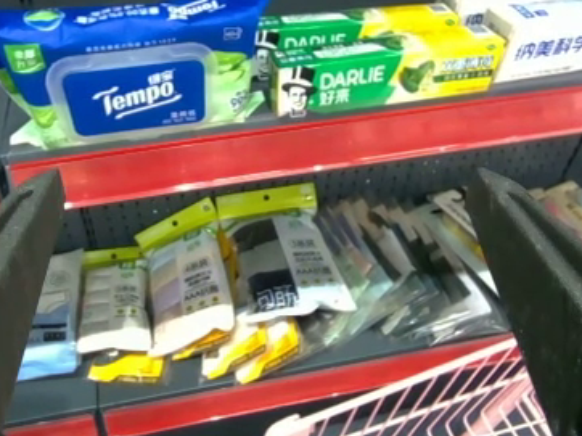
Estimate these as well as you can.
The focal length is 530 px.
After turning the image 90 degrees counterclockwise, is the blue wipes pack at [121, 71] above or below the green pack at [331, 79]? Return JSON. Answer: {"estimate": "below"}
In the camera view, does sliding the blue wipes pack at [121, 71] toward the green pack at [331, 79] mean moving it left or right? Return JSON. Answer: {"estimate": "right"}
